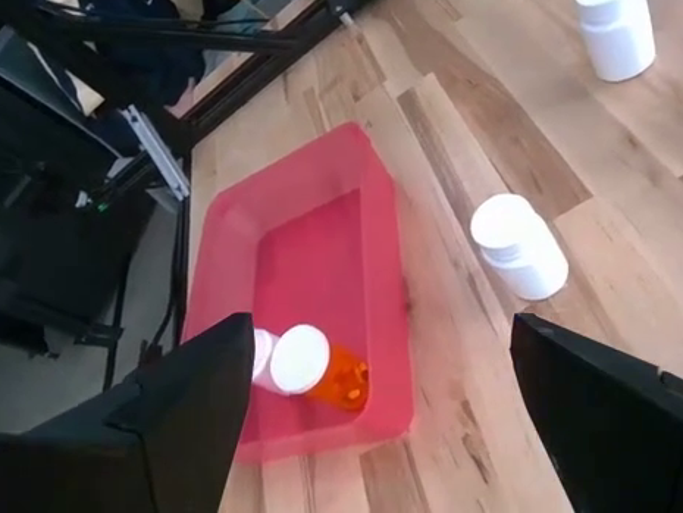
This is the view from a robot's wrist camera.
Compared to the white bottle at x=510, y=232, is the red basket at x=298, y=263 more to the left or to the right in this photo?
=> left
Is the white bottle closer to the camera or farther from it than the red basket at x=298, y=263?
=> closer
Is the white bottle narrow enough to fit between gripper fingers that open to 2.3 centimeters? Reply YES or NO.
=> NO
